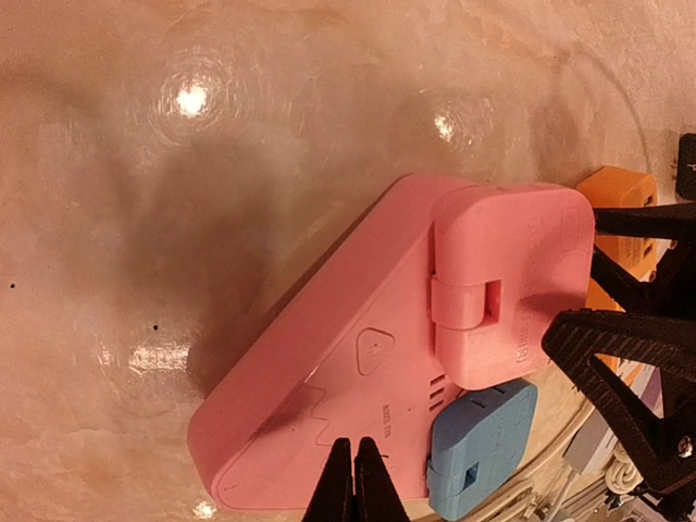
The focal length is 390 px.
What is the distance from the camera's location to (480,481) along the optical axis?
0.477 ft

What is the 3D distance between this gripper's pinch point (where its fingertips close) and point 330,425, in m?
0.017

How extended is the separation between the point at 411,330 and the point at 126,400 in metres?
0.113

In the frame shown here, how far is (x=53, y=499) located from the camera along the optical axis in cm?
12.3

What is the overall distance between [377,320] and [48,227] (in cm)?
11.4

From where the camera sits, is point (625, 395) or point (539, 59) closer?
point (625, 395)

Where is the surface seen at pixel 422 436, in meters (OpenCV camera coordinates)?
(0.028, 0.067, 0.136)

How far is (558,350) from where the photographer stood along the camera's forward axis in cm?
10.7

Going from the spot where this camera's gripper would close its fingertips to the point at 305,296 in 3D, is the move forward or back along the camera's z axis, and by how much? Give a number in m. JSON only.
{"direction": "forward", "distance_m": 0.029}

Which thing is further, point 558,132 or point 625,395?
point 558,132

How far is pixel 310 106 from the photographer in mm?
124

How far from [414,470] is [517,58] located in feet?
0.611

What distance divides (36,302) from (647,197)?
28.5cm

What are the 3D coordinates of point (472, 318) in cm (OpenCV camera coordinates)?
(3.7, 1.7, 10.9)

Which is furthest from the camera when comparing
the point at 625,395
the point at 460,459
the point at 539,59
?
the point at 539,59

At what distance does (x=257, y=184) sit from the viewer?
0.126m

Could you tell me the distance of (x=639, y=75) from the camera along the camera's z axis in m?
0.187

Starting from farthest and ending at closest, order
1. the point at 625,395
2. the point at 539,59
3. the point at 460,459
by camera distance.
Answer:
the point at 539,59
the point at 460,459
the point at 625,395

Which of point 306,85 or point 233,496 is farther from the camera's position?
point 306,85

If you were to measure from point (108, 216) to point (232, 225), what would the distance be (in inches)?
1.71

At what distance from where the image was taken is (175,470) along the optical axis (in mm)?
143

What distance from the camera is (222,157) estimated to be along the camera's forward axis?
0.119m

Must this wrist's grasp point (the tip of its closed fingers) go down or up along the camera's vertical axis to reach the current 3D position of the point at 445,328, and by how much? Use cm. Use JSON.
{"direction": "up", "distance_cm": 3.0}

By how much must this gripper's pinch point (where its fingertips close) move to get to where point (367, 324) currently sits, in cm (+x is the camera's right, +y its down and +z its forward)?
(0.4, -3.3, 1.4)

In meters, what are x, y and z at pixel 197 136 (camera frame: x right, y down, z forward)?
(-0.049, -0.041, 0.114)

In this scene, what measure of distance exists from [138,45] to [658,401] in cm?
46.7

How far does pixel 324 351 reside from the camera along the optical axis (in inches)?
4.06
